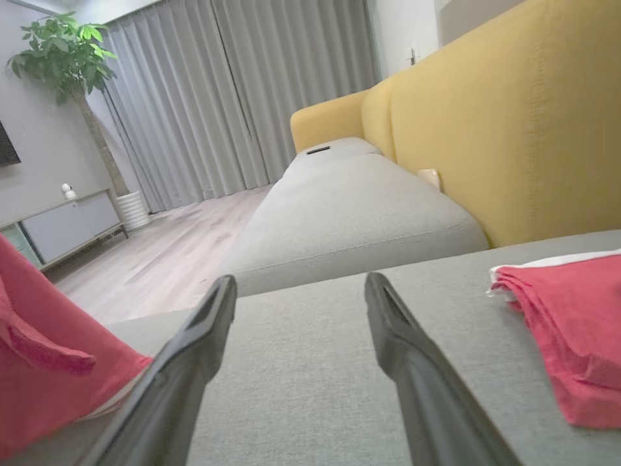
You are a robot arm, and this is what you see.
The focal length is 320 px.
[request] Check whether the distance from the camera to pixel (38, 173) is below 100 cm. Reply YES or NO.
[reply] NO
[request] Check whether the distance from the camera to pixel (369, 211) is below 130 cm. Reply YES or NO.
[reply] YES
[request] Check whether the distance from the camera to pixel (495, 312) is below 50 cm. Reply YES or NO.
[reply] YES
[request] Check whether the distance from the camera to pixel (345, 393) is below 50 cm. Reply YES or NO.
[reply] YES
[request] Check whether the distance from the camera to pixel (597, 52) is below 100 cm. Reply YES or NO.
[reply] YES
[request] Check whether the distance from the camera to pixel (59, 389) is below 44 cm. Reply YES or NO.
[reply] YES
